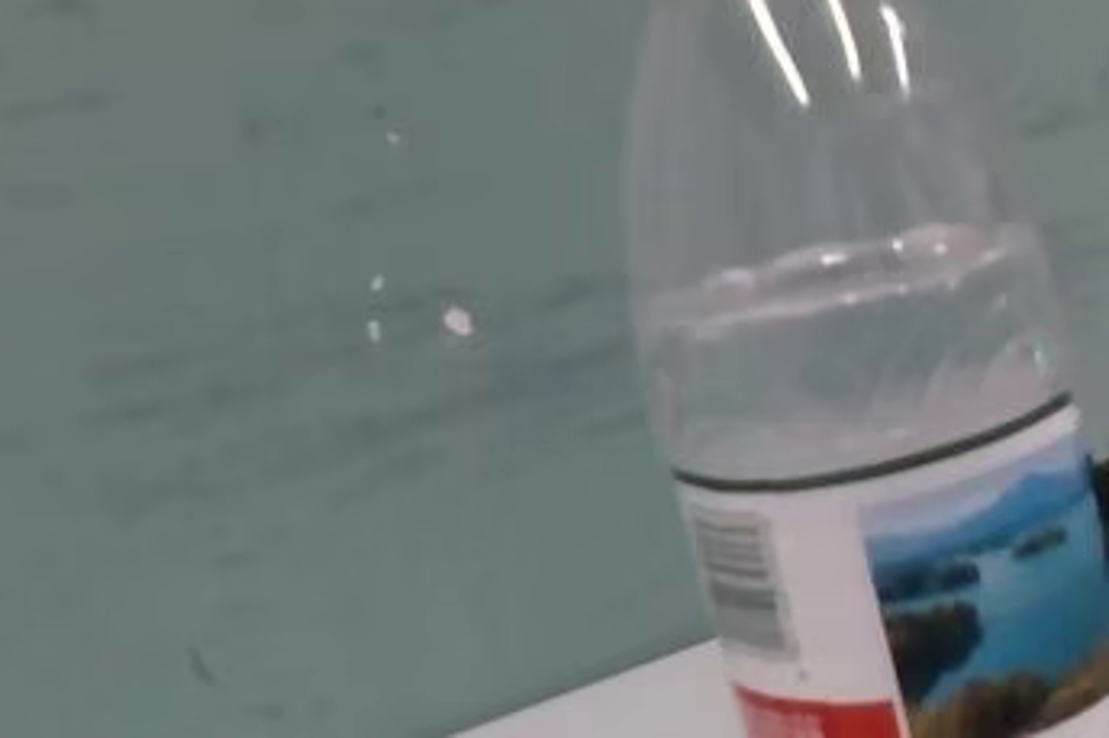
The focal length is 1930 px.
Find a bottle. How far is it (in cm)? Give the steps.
Location: (839, 281)
Endpoints: (673, 464), (1065, 382)
Span in the image = √((1065 - 673)² + (464 - 382)²) = 400 px
True span ≈ 5.9 cm
Depth = focal length × true span / span in the image = 1930 × 5.9 / 400 = 28.5 cm
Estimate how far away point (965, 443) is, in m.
0.283
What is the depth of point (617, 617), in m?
0.616
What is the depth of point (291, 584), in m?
0.581
